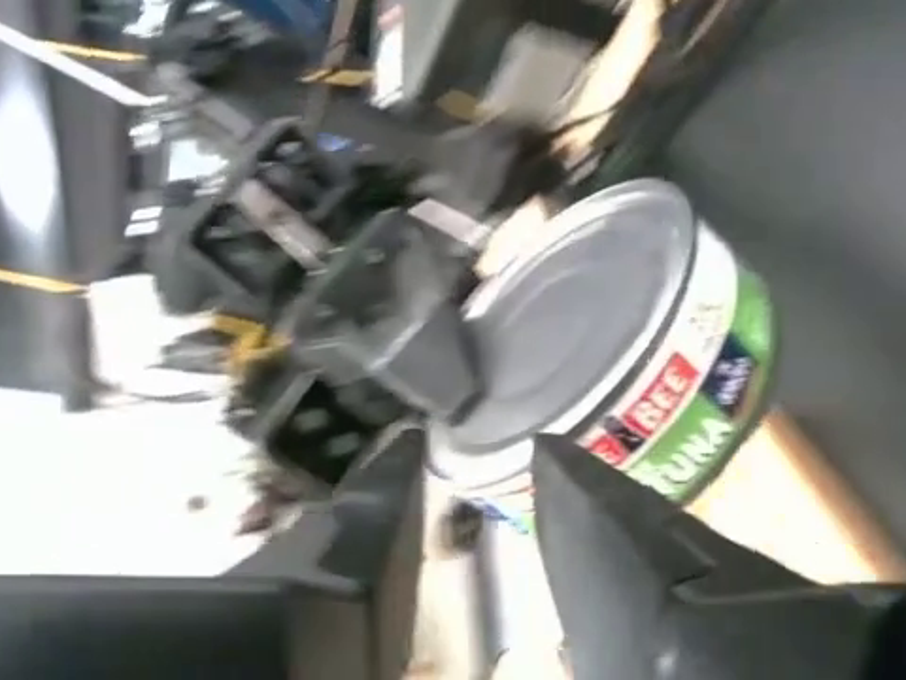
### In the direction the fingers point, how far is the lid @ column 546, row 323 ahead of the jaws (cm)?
about 7.8 cm

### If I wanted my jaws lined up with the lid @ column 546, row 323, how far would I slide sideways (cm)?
2.5 cm right

